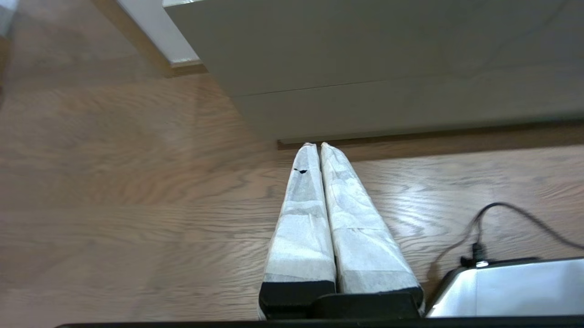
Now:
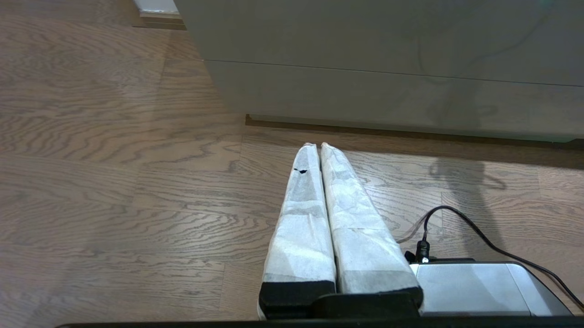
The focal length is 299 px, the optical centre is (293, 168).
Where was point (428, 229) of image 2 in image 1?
[483, 229]
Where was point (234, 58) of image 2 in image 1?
[256, 91]
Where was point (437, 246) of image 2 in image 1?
[496, 247]
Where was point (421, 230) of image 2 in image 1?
[476, 232]
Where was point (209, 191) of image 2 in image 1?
[251, 218]
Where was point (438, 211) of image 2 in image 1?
[491, 209]
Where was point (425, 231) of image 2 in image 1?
[480, 232]
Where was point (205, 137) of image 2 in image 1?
[242, 168]
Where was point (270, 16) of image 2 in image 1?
[282, 48]
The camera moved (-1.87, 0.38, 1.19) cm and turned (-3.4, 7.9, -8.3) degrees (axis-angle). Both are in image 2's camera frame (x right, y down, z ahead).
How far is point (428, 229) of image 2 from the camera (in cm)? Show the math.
Same point in image 1: (483, 229)
Lens distortion: small
Without the rotation = (483, 229) rotated by (3.4, -7.9, 8.3) degrees = (419, 229)
Parallax in x = 419 - 428 = -9 px, too small to triangulate
Depth: about 87.0 cm
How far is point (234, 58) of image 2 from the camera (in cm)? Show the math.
Same point in image 1: (256, 91)
Lens distortion: small
Without the rotation = (256, 91) rotated by (3.4, -7.9, 8.3) degrees = (226, 62)
Parallax in x = 226 - 234 = -8 px, too small to triangulate
Depth: about 60.5 cm
